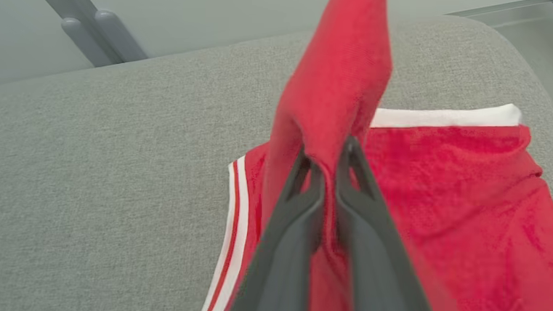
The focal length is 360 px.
Question: Distance of the spot at (131,301) from the lens? In cm, please.
Answer: I'd estimate 26.8 centimeters.

Question: How far does the camera sit from the spot at (489,113)? In cm, please.
Answer: Close to 21.5 centimeters.

Question: What's nearer the camera in this picture, the spot at (196,255) or the spot at (89,66)?
Answer: The spot at (196,255) is nearer.

